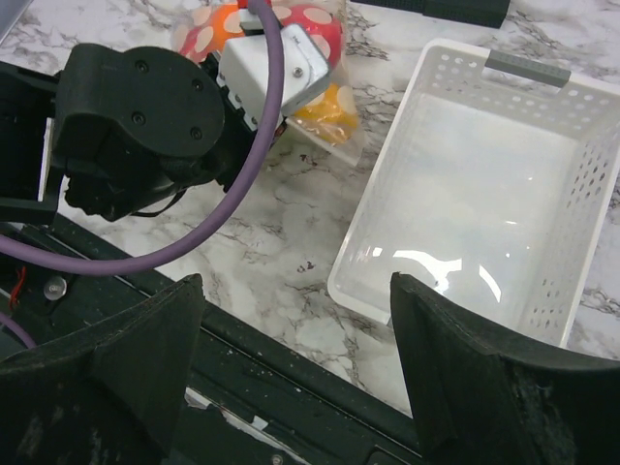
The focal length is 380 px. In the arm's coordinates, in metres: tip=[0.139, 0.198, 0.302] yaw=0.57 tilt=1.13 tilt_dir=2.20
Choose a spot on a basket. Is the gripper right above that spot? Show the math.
Basket: at (487, 194)
Going straight down, the gripper lands at: (343, 318)
Error right in the image ≈ 0.170 m
Error up in the image ≈ 0.136 m
Image right, in the arm's axes = (cos(yaw), sin(yaw)) = (cos(0.57), sin(0.57)) = (0.842, 0.540)
Image up, in the arm's axes = (-sin(yaw), cos(yaw)) = (-0.540, 0.842)
Move = error right * image right + error up * image up = 0.170 * (0.842, 0.540) + 0.136 * (-0.540, 0.842) = (0.070, 0.206) m
New position = tip + move = (0.139, 0.198) + (0.070, 0.206) = (0.209, 0.404) m
Distance to move = sqrt(0.070^2 + 0.206^2) = 0.218 m
Lined up (within 0.02 m)? 0.218 >= 0.02, so no
